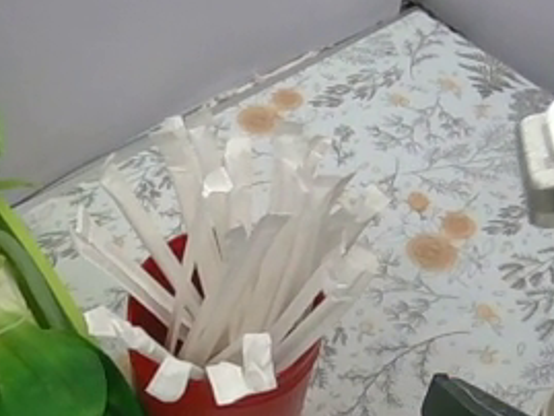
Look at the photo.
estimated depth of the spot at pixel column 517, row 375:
59.1 centimeters
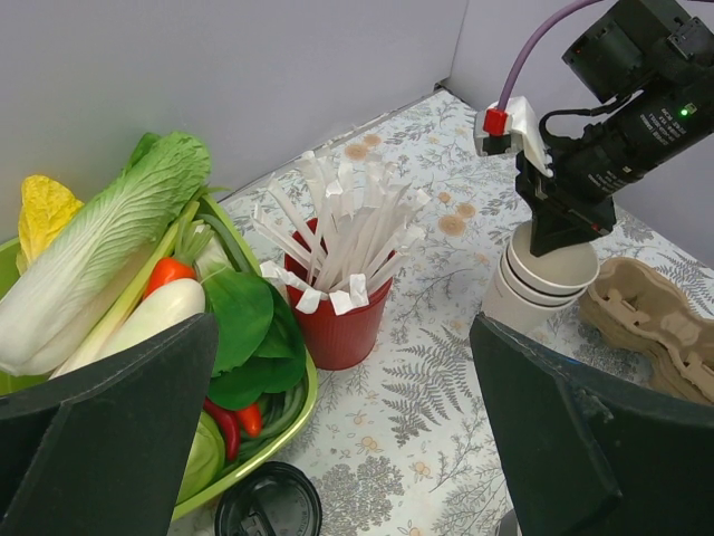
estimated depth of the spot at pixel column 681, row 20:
30.9 centimeters
